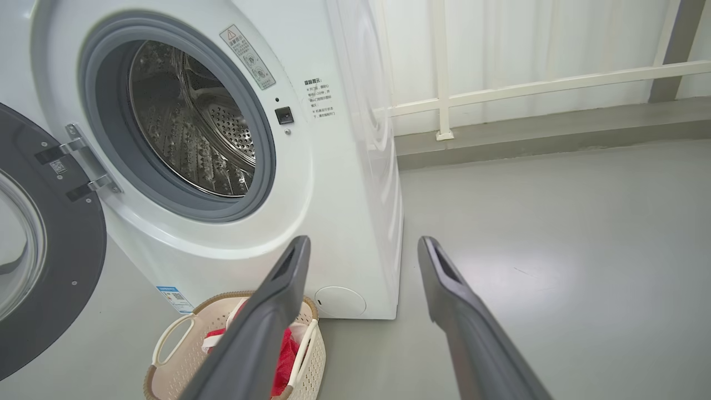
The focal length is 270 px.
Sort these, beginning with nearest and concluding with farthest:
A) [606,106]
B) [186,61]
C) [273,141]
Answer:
[273,141] < [186,61] < [606,106]

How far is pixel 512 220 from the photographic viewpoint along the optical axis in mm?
737

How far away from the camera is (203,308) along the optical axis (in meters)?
0.549

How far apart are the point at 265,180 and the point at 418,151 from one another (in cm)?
76.4

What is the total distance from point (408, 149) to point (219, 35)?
857mm

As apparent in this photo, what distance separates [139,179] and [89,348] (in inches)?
23.20

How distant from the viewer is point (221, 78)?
35.0 cm

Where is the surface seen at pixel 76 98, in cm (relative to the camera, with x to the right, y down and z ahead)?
(-43.3, -16.0, 41.4)

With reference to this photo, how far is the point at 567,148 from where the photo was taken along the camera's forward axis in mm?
954

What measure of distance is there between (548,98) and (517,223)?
2.235ft

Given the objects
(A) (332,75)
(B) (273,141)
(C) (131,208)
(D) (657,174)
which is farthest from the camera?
(D) (657,174)

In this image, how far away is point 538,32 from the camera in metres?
0.925

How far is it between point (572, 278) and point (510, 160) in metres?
0.543

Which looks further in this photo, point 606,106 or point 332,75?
point 606,106

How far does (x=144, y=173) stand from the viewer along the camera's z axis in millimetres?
497

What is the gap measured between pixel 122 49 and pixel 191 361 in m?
0.541

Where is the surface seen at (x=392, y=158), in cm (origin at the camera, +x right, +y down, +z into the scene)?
(10.3, -10.1, 68.6)

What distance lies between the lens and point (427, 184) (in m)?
0.976

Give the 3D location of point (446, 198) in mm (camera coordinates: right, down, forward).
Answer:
(305, -3, 884)

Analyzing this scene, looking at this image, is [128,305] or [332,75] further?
[128,305]

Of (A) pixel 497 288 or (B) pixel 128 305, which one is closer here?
(A) pixel 497 288

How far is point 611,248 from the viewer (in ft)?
1.928

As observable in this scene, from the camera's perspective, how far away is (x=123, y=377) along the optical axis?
1.993ft
